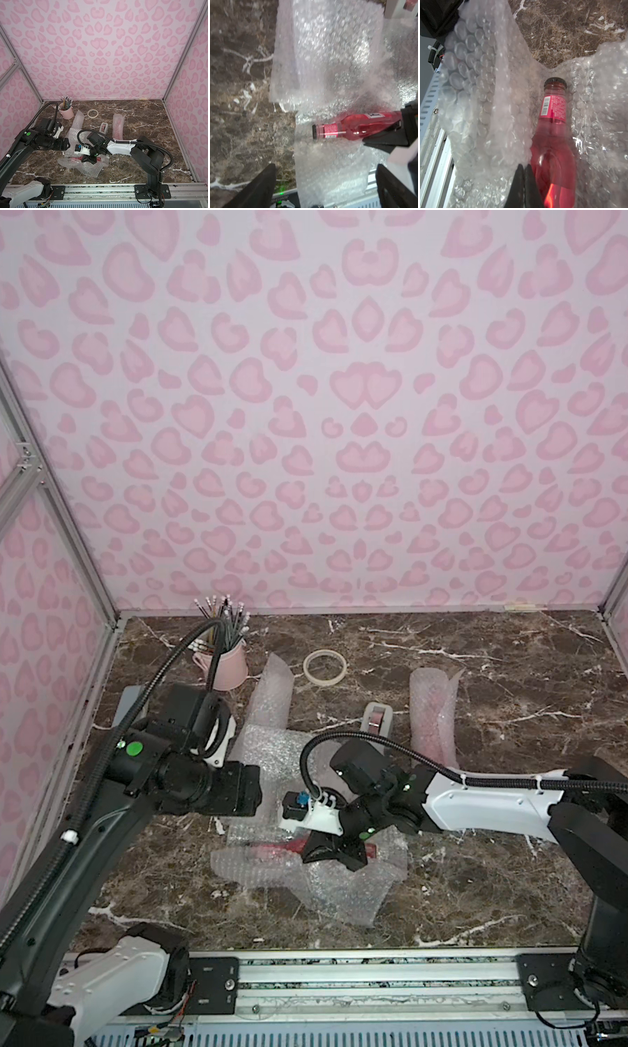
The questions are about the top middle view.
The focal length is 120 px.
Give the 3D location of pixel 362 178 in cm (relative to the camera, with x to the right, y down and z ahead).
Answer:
(13.3, 18.8, 30.2)

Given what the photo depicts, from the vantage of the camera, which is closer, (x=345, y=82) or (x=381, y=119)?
(x=381, y=119)

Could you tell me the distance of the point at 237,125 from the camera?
0.251m

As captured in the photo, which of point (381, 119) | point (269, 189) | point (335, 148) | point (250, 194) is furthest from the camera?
point (335, 148)

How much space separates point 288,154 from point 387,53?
318 millimetres

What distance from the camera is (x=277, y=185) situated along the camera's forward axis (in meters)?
0.280

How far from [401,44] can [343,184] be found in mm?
356

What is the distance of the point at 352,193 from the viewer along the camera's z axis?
0.304 metres

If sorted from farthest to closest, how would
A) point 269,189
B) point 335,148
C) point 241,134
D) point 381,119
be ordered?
1. point 335,148
2. point 241,134
3. point 381,119
4. point 269,189

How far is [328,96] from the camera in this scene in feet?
0.850

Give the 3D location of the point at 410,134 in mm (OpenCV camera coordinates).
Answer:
(132, 40, 147)

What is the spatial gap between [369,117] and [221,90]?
0.293m

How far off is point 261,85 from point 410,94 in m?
0.356

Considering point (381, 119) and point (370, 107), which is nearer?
point (381, 119)

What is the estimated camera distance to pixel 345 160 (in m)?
0.288

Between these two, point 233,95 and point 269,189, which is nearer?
point 269,189

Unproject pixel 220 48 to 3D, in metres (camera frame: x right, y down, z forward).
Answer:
(-0.168, -0.094, 0.228)

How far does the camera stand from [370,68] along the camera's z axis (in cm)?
25.8

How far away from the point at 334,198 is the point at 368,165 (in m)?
0.121

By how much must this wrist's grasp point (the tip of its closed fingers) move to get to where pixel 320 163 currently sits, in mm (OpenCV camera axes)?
(8, 85, 187)

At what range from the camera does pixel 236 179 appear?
26.8cm

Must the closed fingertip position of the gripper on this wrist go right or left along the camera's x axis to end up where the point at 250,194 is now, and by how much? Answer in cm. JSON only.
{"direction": "left", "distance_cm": 4.4}

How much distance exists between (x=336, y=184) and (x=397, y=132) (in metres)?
0.216

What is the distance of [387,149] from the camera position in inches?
6.84

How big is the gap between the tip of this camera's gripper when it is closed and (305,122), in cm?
17.1

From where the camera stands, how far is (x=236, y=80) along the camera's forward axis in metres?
0.238

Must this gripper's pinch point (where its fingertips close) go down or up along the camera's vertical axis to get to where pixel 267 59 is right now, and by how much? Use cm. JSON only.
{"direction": "up", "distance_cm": 13.1}
